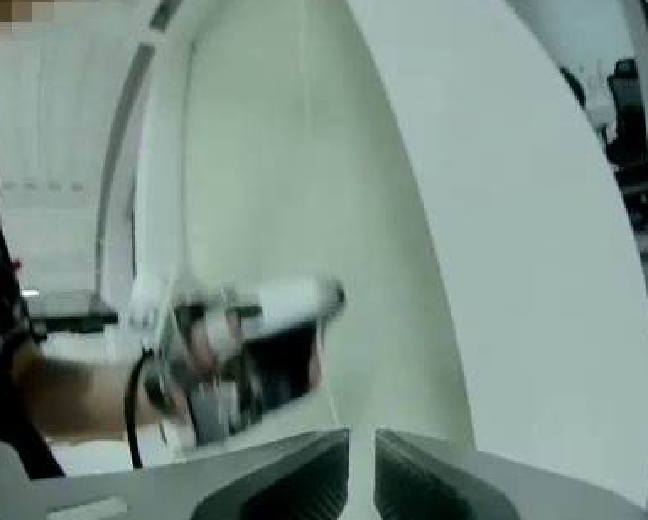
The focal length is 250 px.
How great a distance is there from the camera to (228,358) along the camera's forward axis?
191mm

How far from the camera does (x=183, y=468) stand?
0.059 metres

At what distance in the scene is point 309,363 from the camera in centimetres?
19.3

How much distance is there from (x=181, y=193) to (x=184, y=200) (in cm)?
2.7

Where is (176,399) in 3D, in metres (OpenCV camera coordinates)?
(-0.131, 0.113, 0.187)

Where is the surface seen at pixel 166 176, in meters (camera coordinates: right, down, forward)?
(-0.527, -0.289, 0.807)

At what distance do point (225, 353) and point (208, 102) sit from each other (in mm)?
840

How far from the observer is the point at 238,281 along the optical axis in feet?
1.705

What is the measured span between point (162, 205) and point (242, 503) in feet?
2.981

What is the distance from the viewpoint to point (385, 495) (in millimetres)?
72

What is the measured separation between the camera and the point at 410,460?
0.207 ft

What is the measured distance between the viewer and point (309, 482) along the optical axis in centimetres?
6.7

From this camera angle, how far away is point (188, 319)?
0.194 m

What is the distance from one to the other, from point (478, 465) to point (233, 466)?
0.076 metres

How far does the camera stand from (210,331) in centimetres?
19.1

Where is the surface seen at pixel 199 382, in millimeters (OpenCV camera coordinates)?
(-103, 94, 183)
